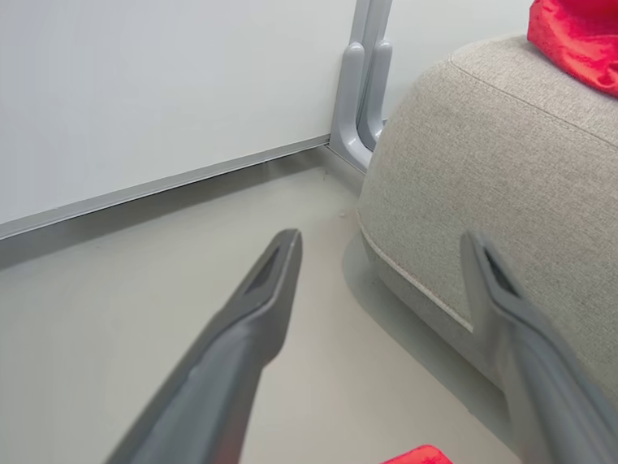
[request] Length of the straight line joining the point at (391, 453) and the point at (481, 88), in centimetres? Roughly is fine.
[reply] Roughly 37 cm.
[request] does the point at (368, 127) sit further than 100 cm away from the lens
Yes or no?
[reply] No.
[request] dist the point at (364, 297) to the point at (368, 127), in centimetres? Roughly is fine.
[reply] Roughly 33 cm.
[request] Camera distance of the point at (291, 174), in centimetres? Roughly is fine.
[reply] Roughly 73 cm.
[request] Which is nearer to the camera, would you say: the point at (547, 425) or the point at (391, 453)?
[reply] The point at (547, 425).
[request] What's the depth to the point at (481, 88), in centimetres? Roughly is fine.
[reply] Roughly 32 cm.
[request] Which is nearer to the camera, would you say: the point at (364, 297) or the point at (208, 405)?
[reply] The point at (208, 405).
